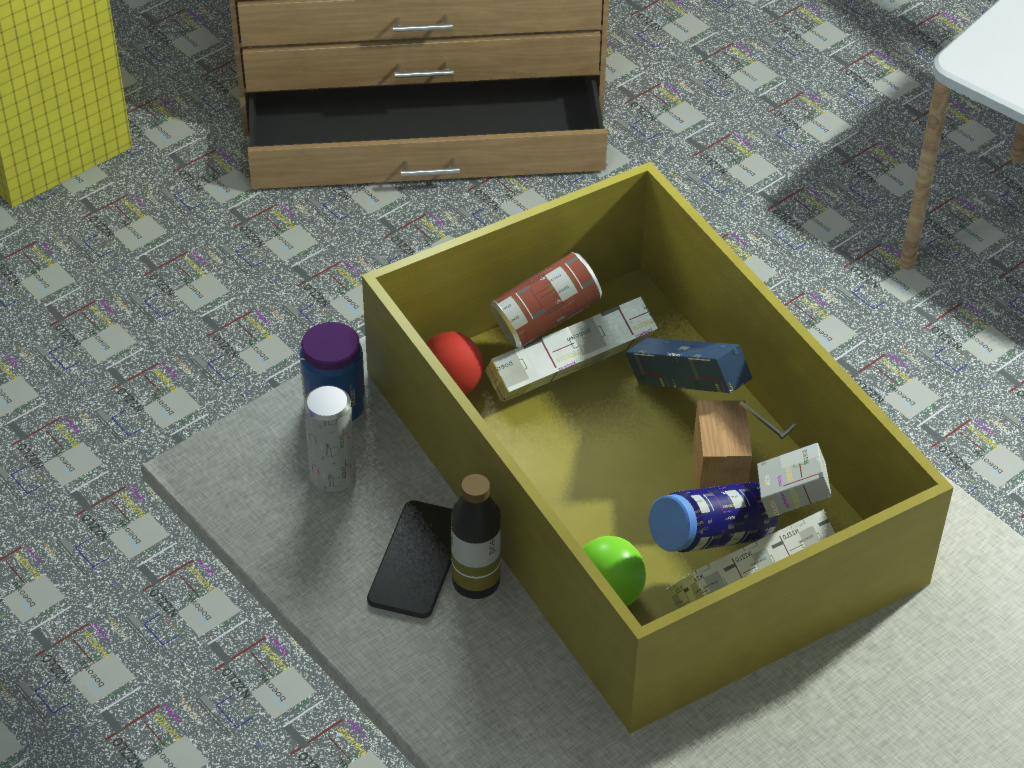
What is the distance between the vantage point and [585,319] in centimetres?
273.8

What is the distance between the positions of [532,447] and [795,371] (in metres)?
0.323

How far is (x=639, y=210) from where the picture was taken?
107.17 inches

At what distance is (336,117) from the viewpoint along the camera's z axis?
13.750 ft

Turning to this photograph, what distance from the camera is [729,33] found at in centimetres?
439.5

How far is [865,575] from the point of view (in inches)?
93.29

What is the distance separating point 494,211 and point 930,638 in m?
1.797

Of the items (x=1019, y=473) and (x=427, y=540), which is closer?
(x=427, y=540)

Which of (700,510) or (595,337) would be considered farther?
(595,337)

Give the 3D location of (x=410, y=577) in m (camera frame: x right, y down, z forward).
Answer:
(-0.114, 0.217, 2.456)

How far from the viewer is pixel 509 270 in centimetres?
266.7

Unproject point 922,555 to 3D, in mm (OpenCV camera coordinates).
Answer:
(452, 189, 2409)

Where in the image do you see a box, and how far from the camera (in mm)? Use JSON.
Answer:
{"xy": [689, 365], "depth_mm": 2551}

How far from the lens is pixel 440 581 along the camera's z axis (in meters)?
2.452

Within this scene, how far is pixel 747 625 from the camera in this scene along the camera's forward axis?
7.561 feet

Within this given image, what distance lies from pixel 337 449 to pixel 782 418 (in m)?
0.535

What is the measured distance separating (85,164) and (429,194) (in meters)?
0.646
